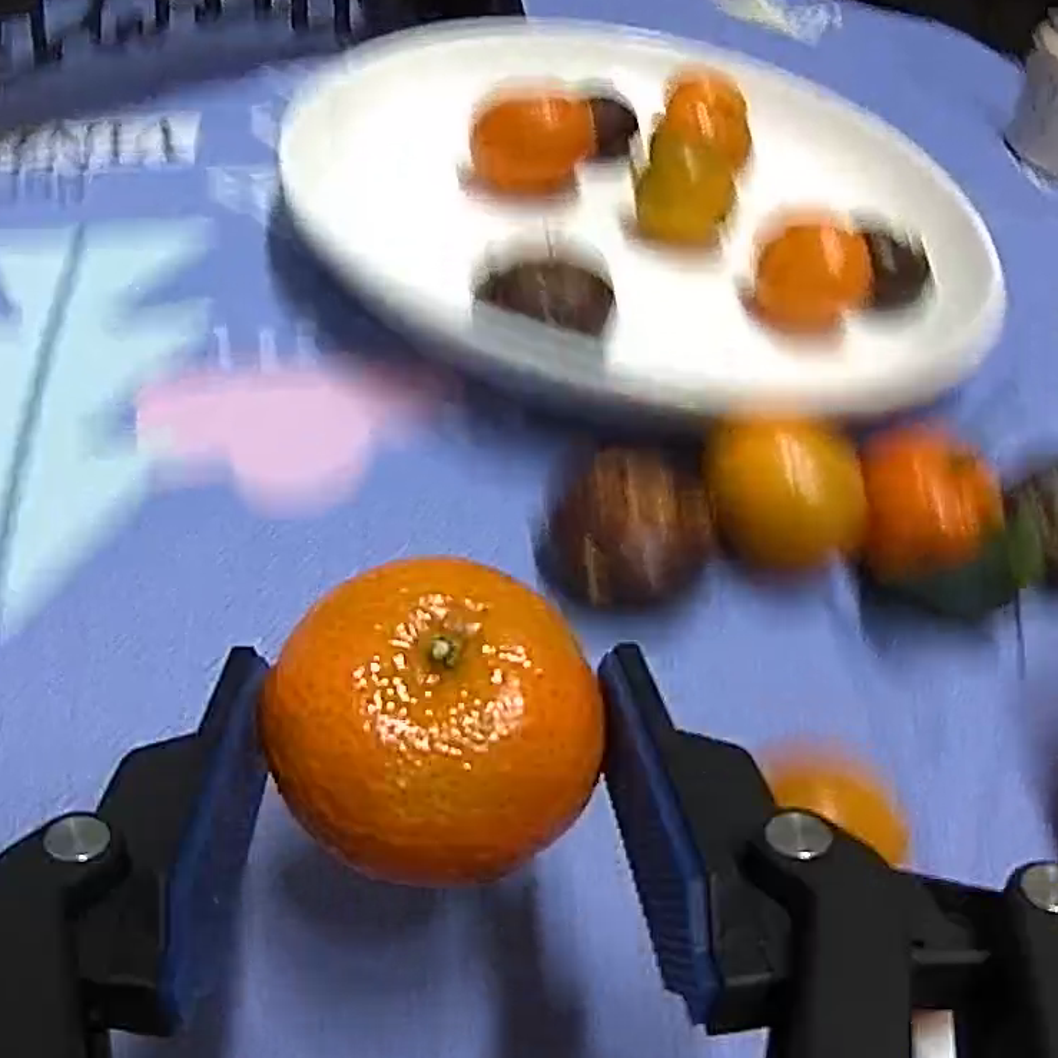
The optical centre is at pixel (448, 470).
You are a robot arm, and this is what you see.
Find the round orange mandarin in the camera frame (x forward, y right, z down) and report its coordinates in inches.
(3.8, 0.0, 1.2)
